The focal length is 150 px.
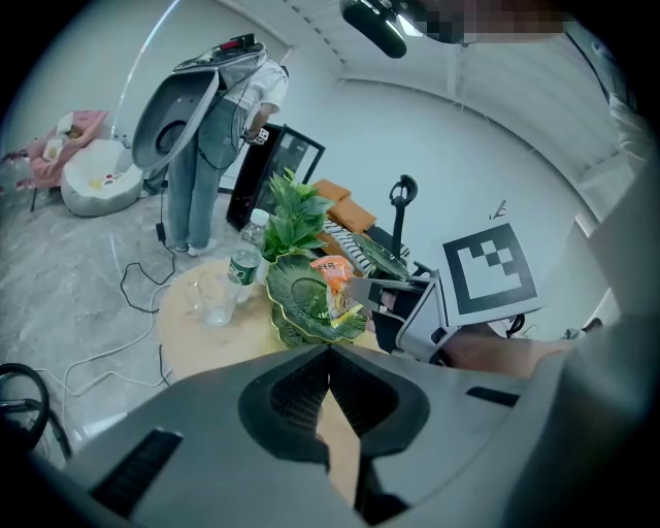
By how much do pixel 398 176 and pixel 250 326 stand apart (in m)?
2.191

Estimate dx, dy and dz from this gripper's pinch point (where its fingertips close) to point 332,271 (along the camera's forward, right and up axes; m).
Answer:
(0.111, -0.001, 0.043)

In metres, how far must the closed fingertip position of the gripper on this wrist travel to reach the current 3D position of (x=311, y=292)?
0.187

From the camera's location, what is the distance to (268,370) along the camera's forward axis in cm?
6.5

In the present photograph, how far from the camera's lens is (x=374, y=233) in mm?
1931

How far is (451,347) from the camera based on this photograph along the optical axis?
90 mm

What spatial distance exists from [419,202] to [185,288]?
2.159m

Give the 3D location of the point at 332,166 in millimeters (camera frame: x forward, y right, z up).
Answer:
(2186, 72, 1528)

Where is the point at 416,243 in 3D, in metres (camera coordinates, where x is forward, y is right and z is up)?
(1.769, 1.089, 0.259)

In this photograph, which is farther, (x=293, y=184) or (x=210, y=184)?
(x=210, y=184)

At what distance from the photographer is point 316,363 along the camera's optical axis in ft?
0.286

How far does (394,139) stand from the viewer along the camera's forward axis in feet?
5.461

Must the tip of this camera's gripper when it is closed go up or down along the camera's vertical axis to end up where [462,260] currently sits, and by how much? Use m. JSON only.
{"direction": "up", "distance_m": 0.056}

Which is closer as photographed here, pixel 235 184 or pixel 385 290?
pixel 385 290

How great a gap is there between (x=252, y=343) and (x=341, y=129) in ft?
9.499

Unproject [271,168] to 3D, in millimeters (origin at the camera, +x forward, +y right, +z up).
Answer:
(1126, -462, 794)

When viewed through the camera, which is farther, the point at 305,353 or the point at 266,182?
the point at 266,182

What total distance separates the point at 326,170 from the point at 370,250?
7.806 feet

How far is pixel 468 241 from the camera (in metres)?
0.087

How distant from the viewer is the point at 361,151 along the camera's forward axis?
1.927 meters

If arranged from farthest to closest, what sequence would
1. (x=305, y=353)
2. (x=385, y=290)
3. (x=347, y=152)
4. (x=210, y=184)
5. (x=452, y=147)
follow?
1. (x=347, y=152)
2. (x=452, y=147)
3. (x=210, y=184)
4. (x=385, y=290)
5. (x=305, y=353)

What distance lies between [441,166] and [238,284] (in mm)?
2271

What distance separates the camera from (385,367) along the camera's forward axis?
0.067 m

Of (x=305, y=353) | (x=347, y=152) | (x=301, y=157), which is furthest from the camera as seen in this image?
(x=347, y=152)

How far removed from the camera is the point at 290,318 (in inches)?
7.55

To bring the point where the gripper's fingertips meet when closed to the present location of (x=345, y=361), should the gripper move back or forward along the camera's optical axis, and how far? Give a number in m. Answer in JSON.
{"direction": "back", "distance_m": 0.026}

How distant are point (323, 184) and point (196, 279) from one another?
2.194 m
